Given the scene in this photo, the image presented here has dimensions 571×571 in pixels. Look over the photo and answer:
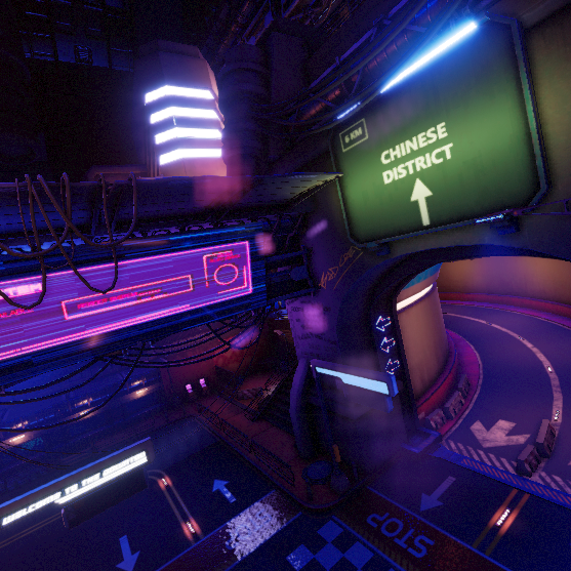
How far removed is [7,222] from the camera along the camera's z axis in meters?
9.73

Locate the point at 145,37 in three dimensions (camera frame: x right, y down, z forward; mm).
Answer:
(-24484, -43331, 55889)

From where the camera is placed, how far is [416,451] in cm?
1947

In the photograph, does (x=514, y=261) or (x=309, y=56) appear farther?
(x=514, y=261)

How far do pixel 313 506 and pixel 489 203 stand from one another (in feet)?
54.2

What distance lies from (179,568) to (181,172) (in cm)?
3630

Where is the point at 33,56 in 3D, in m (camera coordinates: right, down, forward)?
(-40.94, -37.19, 52.17)

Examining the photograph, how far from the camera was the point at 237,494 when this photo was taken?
65.4ft

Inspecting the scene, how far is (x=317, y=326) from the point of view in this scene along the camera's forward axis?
20100 millimetres

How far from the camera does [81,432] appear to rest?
1256 inches

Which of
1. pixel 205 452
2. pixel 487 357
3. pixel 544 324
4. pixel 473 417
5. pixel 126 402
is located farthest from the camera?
pixel 544 324

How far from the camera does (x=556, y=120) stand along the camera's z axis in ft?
29.6

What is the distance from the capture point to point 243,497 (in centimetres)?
1956

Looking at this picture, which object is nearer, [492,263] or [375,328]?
[375,328]

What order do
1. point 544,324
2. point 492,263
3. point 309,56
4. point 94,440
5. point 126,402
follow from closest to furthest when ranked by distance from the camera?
point 309,56, point 94,440, point 126,402, point 544,324, point 492,263

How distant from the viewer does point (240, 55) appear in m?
18.4

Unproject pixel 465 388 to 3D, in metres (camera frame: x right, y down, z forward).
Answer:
(13.78, 7.78, 25.28)

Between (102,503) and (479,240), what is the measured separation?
16.1 metres

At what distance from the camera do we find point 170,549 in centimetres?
1695

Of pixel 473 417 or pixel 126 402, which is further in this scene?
pixel 126 402

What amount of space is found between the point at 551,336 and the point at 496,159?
31464mm

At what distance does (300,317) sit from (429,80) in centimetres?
1428

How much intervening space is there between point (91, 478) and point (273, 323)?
30.6 metres
